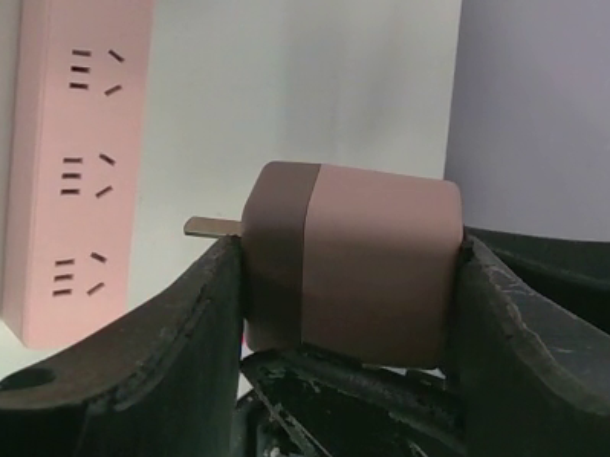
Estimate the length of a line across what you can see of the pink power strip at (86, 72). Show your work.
True size ≈ 4.7 cm
Edge pixels: (19, 67), (145, 77)
Size in the image = sqrt((145 - 19)^2 + (77 - 67)^2) = 126 px
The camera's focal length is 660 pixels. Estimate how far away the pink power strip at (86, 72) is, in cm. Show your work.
Depth = focal length * true size / size in the image = 660 * 4.7 / 126 = 24.6 cm
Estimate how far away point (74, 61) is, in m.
0.250
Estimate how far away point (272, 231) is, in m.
0.131
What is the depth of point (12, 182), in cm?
26.2
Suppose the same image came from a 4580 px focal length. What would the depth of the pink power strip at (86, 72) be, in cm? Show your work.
Depth = focal length * true size / size in the image = 4580 * 4.7 / 126 = 170.8 cm
